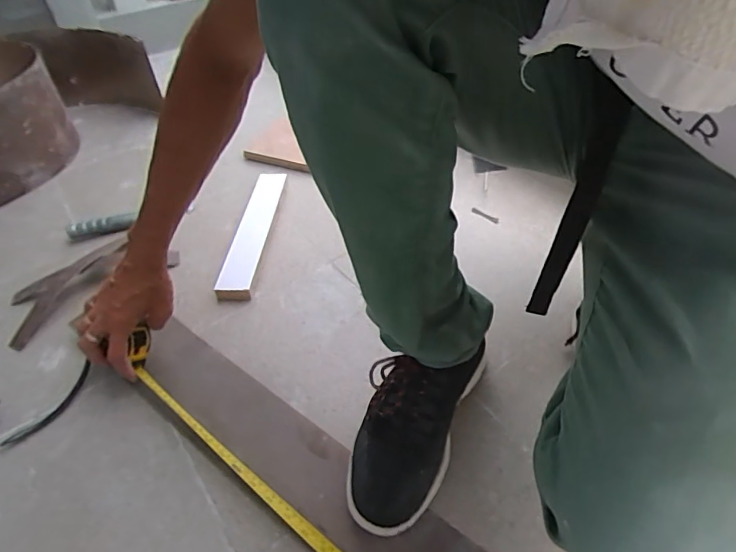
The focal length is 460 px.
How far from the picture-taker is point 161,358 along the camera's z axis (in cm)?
59.7

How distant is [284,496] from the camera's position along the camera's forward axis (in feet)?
1.55

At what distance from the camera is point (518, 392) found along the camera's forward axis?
550mm

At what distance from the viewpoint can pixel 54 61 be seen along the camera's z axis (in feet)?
4.25

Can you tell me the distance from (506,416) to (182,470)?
0.37 meters

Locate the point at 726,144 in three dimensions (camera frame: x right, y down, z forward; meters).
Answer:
(0.191, -0.070, 0.245)

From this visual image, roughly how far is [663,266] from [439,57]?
0.698 ft

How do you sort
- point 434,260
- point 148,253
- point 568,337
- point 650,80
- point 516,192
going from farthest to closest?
point 516,192 > point 568,337 > point 148,253 > point 434,260 > point 650,80

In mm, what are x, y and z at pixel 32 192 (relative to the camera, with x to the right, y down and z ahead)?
(-747, -186, 1023)

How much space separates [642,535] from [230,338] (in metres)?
0.52

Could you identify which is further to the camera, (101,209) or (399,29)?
(101,209)

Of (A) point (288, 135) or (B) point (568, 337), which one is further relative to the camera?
(A) point (288, 135)

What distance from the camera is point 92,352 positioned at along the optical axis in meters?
0.57

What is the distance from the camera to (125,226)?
85.5 cm

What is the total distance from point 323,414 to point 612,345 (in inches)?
13.40

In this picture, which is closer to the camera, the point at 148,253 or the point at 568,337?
the point at 148,253

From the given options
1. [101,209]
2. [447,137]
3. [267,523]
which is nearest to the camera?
[447,137]

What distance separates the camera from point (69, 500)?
0.48m

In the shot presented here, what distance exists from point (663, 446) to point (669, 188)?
0.19 metres

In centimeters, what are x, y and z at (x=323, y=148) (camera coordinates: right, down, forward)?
(-2.8, -7.9, 28.5)

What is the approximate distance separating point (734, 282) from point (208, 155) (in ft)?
1.52

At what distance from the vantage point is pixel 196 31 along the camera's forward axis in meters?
0.43

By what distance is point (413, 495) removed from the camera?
43.9 cm
